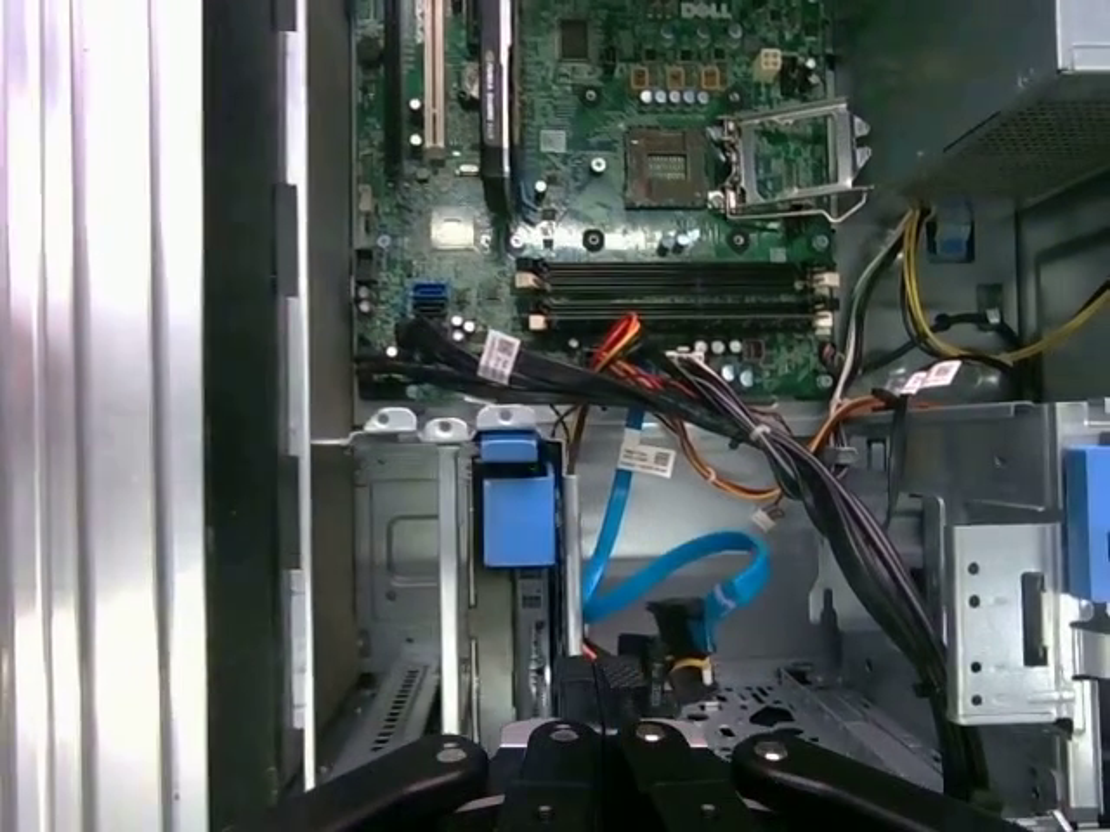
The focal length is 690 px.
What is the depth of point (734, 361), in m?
0.348
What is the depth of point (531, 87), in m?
0.351
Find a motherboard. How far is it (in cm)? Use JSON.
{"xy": [576, 165], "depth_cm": 35.0}
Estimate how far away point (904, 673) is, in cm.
30.2
